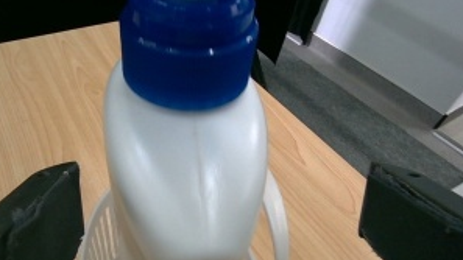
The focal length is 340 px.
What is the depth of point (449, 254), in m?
0.067
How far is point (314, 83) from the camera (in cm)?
150.3
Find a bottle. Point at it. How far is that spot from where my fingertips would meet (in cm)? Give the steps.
Where the fingertips would meet: pixel (218, 178), depth ≈ 11.2 cm
Bottle: pixel (186, 131), depth ≈ 8.7 cm
Forward = object depth − fingertip depth = 8.7 − 11.2 = -2.5 cm
Right of the fingertips ≈ -1.0 cm
Down from the fingertips ≈ -1.3 cm
Total distance = √(forward² + right² + down²) = √((-2.5)² + (-1.0)² + (-1.3)²) = 3.0 cm
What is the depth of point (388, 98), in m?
1.440
